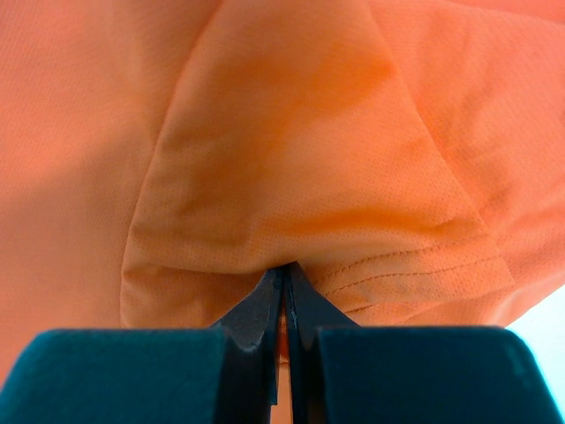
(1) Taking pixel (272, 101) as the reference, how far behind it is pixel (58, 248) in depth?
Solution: 2.8 centimetres
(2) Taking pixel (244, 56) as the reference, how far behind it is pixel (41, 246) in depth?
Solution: 3.4 centimetres
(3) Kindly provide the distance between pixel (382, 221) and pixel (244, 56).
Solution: 7.3 centimetres
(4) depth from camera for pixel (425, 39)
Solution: 11.2 centimetres
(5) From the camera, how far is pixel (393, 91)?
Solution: 11.5 centimetres
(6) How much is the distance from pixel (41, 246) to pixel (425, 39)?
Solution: 16.6 centimetres
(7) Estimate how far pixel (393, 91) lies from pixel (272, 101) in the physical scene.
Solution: 4.0 centimetres
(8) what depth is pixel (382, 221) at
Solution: 12.5 centimetres
